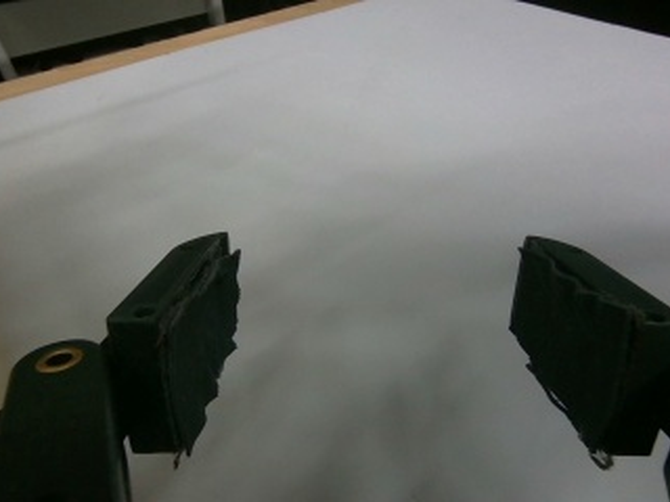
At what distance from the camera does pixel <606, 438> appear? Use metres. It's about 0.075 metres away.
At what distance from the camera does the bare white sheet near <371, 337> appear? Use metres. It's about 0.204 metres away.
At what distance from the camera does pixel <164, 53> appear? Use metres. It's about 0.448 metres away.
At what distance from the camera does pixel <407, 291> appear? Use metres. It's about 0.224 metres away.
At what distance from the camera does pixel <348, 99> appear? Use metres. It's about 0.373 metres away.
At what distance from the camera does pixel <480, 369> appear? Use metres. It's about 0.192 metres away.
